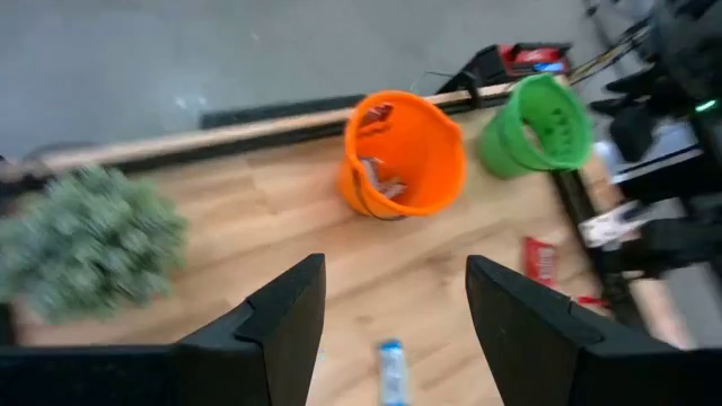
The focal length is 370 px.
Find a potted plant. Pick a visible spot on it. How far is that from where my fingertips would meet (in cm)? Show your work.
Where the fingertips would meet: pixel (398, 270), depth ≈ 11.0 cm
Potted plant: pixel (91, 243), depth ≈ 30.7 cm
Forward = object depth - fingertip depth = 30.7 - 11.0 = 19.7 cm
Right of the fingertips ≈ -24.2 cm
Down from the fingertips ≈ 1.2 cm
Total distance = √(forward² + right² + down²) = √(19.7² + (-24.2)² + 1.2²) = 31.2 cm
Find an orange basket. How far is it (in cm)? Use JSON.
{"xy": [402, 135], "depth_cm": 54.7}
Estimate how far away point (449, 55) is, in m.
1.921
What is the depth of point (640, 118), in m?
0.438
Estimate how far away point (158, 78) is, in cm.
132.5
